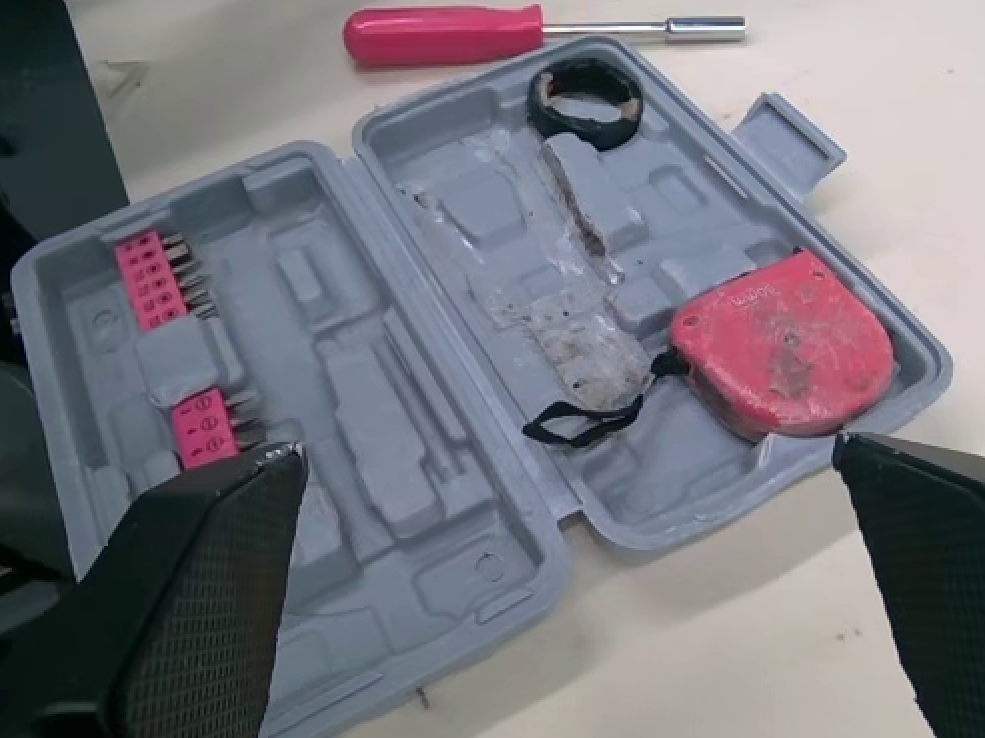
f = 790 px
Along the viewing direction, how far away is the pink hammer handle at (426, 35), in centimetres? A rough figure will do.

34 centimetres.

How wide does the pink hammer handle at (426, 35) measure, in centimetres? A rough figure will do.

2 centimetres.

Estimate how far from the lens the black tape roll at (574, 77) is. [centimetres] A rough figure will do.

32 centimetres.

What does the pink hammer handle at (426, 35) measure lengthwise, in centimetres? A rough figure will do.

9 centimetres.

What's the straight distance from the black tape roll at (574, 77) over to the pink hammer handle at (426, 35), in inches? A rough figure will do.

3 inches.

